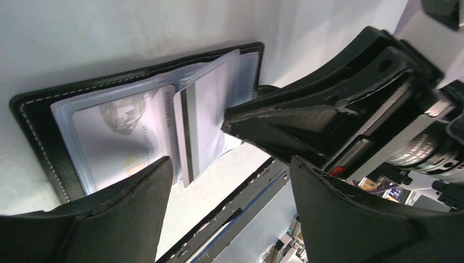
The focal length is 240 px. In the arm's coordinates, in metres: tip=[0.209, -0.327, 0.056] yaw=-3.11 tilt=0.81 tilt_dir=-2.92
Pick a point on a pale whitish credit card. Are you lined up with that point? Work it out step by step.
Pale whitish credit card: at (125, 127)
Spot straight below the gripper: (193, 132)
Gap right in the image ≈ -0.042 m
Gap up in the image ≈ 0.030 m
Image right, in the arm's axes = (cos(yaw), sin(yaw)) = (cos(-3.11), sin(-3.11)) = (-1.000, -0.032)
Image up, in the arm's axes = (-sin(yaw), cos(yaw)) = (0.032, -1.000)
Move = gap right · image right + gap up · image up = -0.042 · (-1.000, -0.032) + 0.030 · (0.032, -1.000) = (0.043, -0.029) m
Goal = tip + move = (0.209, -0.327) + (0.043, -0.029) = (0.252, -0.356) m
Length of the move = √(0.043² + (-0.029)²) = 0.052 m
Lined up (within 0.02 m)? 0.052 ≥ 0.02, so no
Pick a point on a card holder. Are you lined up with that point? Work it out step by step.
Card holder: at (29, 104)
Spot straight below the gripper: (193, 132)
Gap right in the image ≈ -0.071 m
Gap up in the image ≈ 0.059 m
Image right, in the arm's axes = (cos(yaw), sin(yaw)) = (cos(-3.11), sin(-3.11)) = (-1.000, -0.032)
Image up, in the arm's axes = (-sin(yaw), cos(yaw)) = (0.032, -1.000)
Move = gap right · image right + gap up · image up = -0.071 · (-1.000, -0.032) + 0.059 · (0.032, -1.000) = (0.073, -0.057) m
Goal = tip + move = (0.209, -0.327) + (0.073, -0.057) = (0.282, -0.384) m
Length of the move = √(0.073² + (-0.057)²) = 0.093 m
Lined up (within 0.02 m)? 0.093 ≥ 0.02, so no
